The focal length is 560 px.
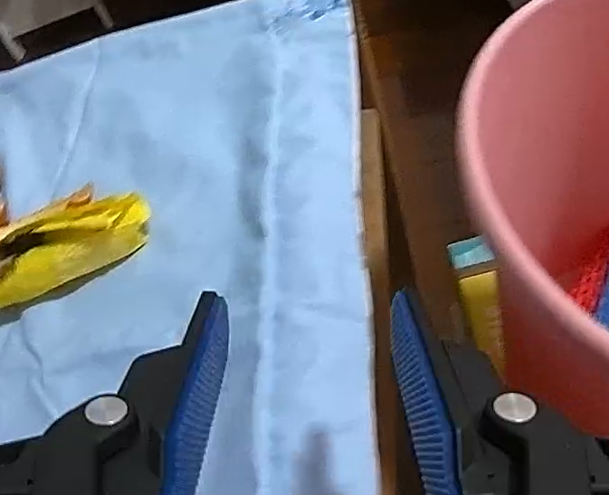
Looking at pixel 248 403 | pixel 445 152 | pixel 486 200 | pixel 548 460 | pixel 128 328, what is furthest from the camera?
pixel 445 152

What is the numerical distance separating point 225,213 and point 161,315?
56mm

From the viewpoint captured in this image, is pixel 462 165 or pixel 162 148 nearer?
pixel 462 165

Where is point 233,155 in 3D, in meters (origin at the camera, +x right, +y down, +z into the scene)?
(-0.035, -0.045, 0.272)

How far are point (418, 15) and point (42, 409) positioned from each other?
1105mm

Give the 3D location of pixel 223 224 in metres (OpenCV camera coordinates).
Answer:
(-0.037, -0.010, 0.249)

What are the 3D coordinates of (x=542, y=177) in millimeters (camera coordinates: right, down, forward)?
(127, -34, 277)

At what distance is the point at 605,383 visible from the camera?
14.4 cm

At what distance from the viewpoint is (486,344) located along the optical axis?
0.39 metres

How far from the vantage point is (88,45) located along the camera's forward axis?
14.09 inches

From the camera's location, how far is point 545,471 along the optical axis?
2.66 inches

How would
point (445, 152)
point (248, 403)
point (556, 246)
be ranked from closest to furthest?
point (248, 403) < point (556, 246) < point (445, 152)

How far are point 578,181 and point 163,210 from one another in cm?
23.7

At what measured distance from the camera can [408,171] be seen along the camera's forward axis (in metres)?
0.88

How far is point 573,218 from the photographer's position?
0.33m

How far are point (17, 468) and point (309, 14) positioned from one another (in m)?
0.29

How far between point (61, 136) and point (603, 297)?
366 millimetres

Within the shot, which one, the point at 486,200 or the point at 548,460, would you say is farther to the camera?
the point at 486,200

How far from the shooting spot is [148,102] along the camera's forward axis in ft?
1.03

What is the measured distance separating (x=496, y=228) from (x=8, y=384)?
8.68 inches

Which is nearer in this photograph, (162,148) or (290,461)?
(290,461)

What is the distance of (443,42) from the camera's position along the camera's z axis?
1.03 m

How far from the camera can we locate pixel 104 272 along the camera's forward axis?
254mm
